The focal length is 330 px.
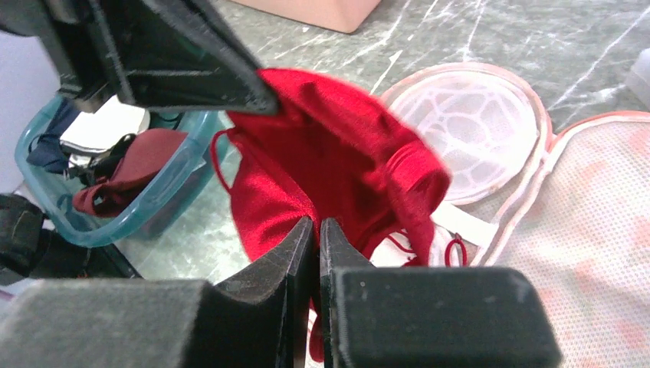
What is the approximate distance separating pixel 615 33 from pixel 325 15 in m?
0.345

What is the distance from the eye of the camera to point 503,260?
0.947 ft

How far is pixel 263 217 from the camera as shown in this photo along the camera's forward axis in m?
0.190

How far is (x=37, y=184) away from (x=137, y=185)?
6.60 inches

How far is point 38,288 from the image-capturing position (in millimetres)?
33

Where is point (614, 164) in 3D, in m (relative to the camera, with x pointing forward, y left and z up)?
(0.275, -0.237, 0.015)

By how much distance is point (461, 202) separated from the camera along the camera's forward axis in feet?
1.013

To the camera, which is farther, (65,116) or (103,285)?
(65,116)

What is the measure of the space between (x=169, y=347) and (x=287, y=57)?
536mm

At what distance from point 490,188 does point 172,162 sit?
0.329 m

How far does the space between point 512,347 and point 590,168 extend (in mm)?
331

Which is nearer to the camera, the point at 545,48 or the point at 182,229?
the point at 545,48

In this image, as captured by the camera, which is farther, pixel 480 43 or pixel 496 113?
pixel 480 43

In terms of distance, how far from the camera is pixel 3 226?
354 millimetres

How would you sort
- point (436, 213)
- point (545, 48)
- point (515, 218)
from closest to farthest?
1. point (515, 218)
2. point (436, 213)
3. point (545, 48)

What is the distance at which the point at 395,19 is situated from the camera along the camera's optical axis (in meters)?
0.474

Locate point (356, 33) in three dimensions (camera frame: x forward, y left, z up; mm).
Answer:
(490, -37, 221)

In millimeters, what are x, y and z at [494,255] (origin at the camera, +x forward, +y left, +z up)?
(283, -140, -63)

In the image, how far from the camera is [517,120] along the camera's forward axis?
1.040ft

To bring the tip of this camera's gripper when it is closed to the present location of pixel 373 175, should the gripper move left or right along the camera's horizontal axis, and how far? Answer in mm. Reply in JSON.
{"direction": "right", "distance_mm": 31}

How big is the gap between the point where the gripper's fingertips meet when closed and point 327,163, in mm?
68

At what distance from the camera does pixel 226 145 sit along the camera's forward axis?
47.3 centimetres

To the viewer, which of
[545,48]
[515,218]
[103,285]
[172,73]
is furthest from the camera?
[545,48]

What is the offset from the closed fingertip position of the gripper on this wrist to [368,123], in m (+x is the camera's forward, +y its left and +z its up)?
(0.030, -0.026, 0.051)

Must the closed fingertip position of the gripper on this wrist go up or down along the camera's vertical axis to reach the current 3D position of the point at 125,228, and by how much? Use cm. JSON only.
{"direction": "down", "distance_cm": 3.2}

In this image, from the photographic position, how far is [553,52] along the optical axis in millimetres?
364

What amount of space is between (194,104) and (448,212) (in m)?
0.236
